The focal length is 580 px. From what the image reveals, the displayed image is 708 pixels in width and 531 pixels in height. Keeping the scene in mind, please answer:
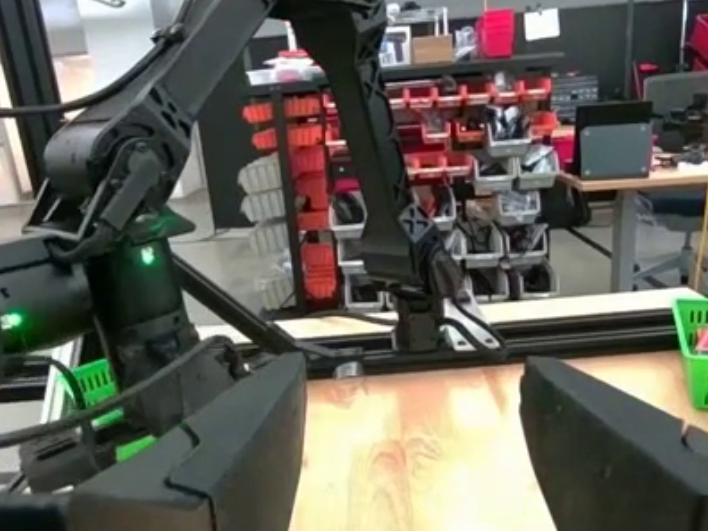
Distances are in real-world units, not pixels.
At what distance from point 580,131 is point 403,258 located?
1705 millimetres

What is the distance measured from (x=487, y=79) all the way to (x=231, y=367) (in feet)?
6.590

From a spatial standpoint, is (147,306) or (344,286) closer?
(147,306)

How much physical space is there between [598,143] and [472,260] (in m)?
0.611

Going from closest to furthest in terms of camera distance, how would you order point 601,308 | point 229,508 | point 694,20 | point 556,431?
point 229,508
point 556,431
point 601,308
point 694,20

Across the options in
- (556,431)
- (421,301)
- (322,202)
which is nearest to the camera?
(556,431)

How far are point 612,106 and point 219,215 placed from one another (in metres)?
3.212

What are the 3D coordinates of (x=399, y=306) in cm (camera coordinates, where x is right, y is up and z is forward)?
(4.9, -4.5, 62.8)

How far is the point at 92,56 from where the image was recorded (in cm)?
476.4

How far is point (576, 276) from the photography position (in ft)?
10.354

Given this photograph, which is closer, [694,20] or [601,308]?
[601,308]

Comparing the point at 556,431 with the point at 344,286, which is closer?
the point at 556,431

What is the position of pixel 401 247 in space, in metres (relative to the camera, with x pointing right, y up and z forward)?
(0.047, 0.017, 0.577)

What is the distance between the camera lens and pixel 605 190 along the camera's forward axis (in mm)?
2094

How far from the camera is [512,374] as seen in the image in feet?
1.962

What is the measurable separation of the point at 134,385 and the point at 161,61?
204 mm

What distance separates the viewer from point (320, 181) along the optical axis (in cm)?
263.9

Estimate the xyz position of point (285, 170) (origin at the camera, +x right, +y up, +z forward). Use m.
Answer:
(-0.315, 0.432, 2.664)

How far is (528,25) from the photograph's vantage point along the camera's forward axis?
15.203ft

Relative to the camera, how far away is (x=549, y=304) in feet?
2.447

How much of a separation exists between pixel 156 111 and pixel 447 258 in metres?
0.349

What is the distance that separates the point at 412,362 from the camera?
62.2 centimetres

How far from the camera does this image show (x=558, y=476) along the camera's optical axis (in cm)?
8.8
